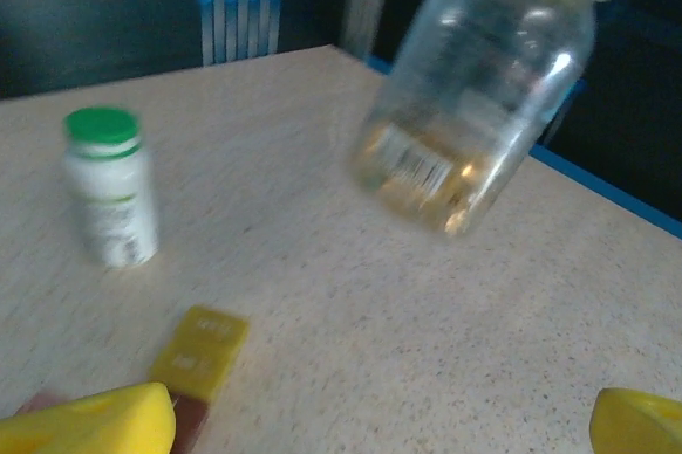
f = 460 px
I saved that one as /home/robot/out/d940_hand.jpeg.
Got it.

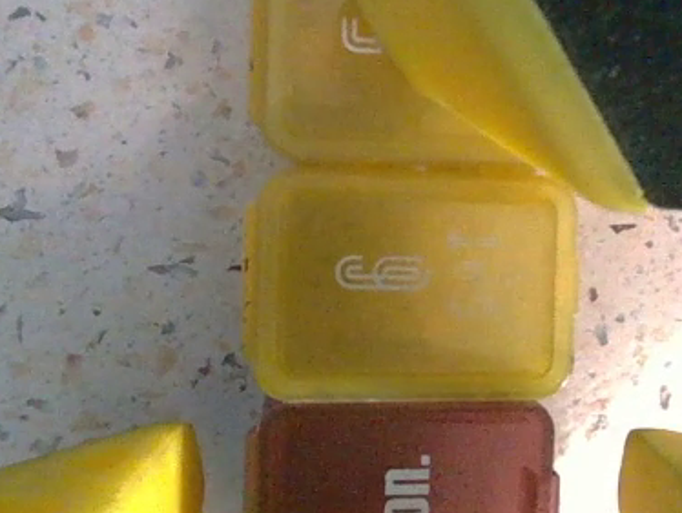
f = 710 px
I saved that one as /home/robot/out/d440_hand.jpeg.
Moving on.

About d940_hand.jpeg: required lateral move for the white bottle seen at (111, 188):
Left
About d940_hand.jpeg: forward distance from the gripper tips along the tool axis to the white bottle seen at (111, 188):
195 mm
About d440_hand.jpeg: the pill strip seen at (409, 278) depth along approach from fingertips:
8 mm
